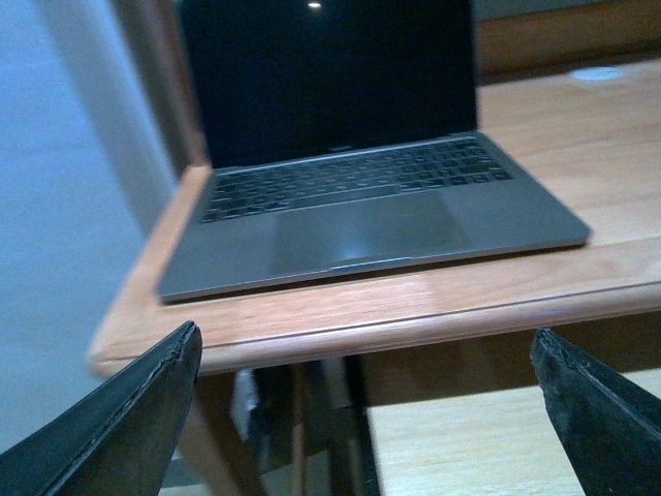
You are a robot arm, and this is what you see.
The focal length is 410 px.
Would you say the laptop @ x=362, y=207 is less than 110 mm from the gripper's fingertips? No
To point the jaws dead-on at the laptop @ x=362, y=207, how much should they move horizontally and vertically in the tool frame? Right by 18 mm and down by 70 mm
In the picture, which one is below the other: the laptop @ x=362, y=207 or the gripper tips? The gripper tips
